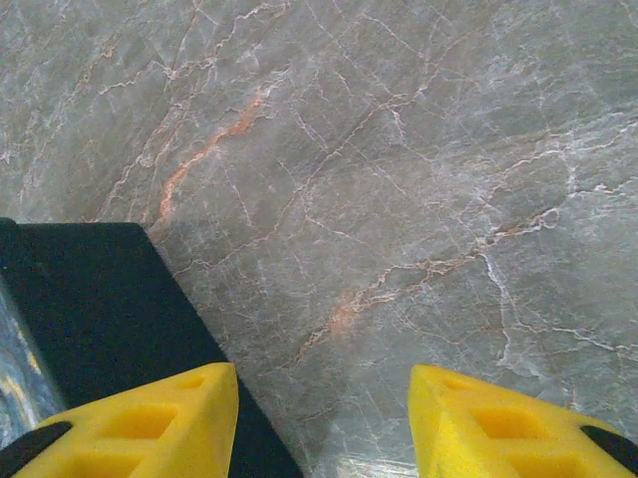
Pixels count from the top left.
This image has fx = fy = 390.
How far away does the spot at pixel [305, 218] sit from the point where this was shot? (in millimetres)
168 mm
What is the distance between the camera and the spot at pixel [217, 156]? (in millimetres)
188 mm
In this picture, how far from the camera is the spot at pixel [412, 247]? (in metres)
0.148 m
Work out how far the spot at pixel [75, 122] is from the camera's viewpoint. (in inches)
9.4 in
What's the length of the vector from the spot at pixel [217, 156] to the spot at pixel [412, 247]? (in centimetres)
10.3 cm
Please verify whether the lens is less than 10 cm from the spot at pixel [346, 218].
No
